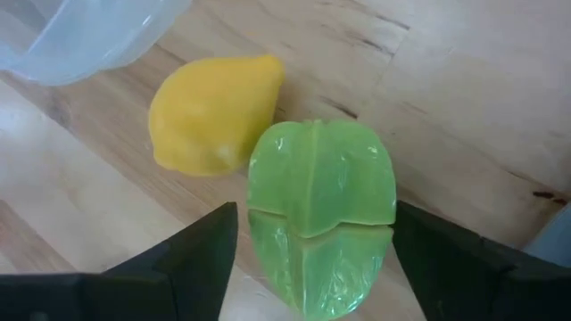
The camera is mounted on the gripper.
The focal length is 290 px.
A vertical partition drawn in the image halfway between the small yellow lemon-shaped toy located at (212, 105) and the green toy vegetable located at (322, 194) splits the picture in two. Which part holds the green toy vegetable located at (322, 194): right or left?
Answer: right
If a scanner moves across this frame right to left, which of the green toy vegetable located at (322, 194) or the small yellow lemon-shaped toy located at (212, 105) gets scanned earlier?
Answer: the green toy vegetable
